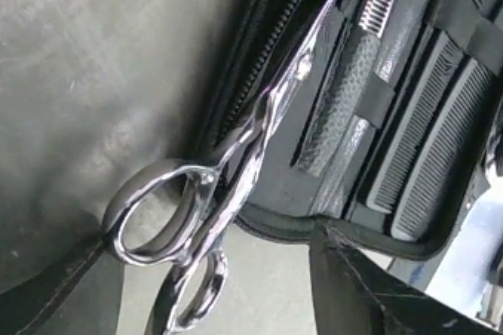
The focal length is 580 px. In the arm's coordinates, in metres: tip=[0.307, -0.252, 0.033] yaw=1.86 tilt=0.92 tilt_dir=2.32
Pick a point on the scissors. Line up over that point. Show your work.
Scissors: at (187, 243)
Spot straight below the gripper: (192, 230)
Gap right in the picture ≈ -0.001 m
Gap up in the picture ≈ -0.004 m
Picture right, in the arm's axes = (cos(yaw), sin(yaw)) = (cos(1.86), sin(1.86)) = (-0.285, 0.958)
Picture up, in the arm's axes = (-sin(yaw), cos(yaw)) = (-0.958, -0.285)
Move = gap right × picture right + gap up × picture up = -0.001 × (-0.285, 0.958) + (-0.004) × (-0.958, -0.285) = (0.004, 0.000) m
Target = tip + move = (0.307, -0.252) + (0.004, 0.000) = (0.311, -0.252) m
Distance to move = √(0.004² + 0.000²) = 0.004 m
Already lined up (within 0.02 m)? 0.004 < 0.02, so yes
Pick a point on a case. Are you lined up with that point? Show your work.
Case: at (377, 150)
Spot straight below the gripper: (192, 230)
Gap right in the picture ≈ 0.121 m
Gap up in the picture ≈ -0.025 m (as if seen from straight overhead; perspective puts the point's pixel above the landing spot)
Picture right, in the arm's axes = (cos(yaw), sin(yaw)) = (cos(1.86), sin(1.86)) = (-0.285, 0.958)
Picture up, in the arm's axes = (-sin(yaw), cos(yaw)) = (-0.958, -0.285)
Move = gap right × picture right + gap up × picture up = 0.121 × (-0.285, 0.958) + (-0.025) × (-0.958, -0.285) = (-0.011, 0.123) m
Target = tip + move = (0.307, -0.252) + (-0.011, 0.123) = (0.296, -0.129) m
Distance to move = √((-0.011)² + 0.123²) = 0.123 m
Lined up (within 0.02 m)? 0.123 ≥ 0.02, so no
